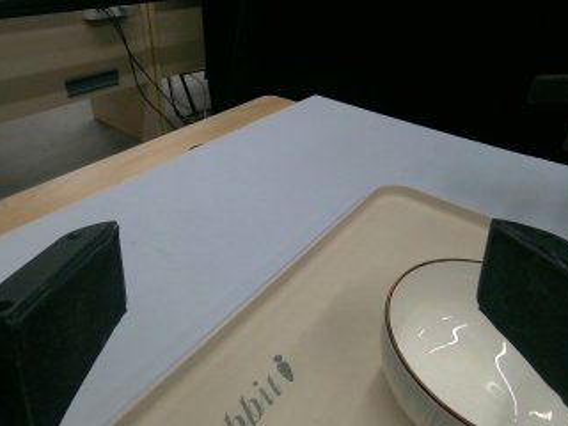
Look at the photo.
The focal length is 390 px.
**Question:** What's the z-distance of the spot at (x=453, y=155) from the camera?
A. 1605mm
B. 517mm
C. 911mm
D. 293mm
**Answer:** B

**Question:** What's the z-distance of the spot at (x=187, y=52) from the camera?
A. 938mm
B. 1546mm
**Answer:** B

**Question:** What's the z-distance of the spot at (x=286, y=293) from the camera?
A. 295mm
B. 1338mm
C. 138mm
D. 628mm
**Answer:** A

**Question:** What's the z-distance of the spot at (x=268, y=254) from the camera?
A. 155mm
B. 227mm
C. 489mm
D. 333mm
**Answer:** D

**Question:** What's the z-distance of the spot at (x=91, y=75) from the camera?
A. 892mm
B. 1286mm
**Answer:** B

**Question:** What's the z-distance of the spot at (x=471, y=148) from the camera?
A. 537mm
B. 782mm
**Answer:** A

